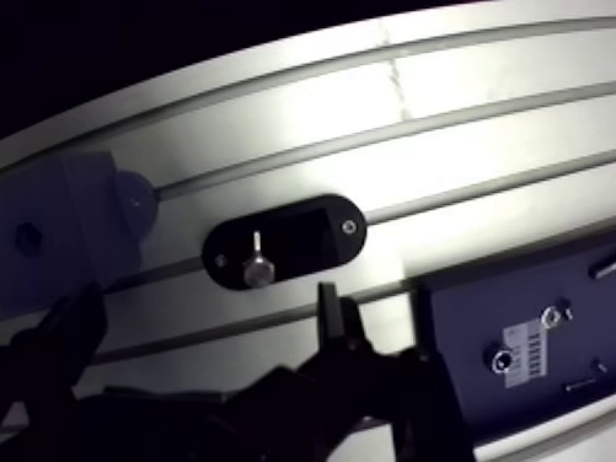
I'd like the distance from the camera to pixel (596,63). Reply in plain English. The distance from the camera to pixel (596,63) is 28.2 cm.
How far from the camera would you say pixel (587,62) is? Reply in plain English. Pixel (587,62) appears at a camera distance of 28.2 cm.
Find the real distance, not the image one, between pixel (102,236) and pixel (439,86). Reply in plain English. distance from pixel (102,236) to pixel (439,86) is roughly 22.4 cm
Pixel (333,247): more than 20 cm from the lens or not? yes
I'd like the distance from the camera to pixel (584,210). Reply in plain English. From the viewpoint of this photo, pixel (584,210) is 30.2 cm away.
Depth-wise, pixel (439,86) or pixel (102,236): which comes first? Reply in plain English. Of pixel (439,86) and pixel (102,236), the one in front from the camera's view is pixel (102,236).
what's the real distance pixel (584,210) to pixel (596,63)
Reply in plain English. The Euclidean distance from pixel (584,210) to pixel (596,63) measures 11.0 cm.
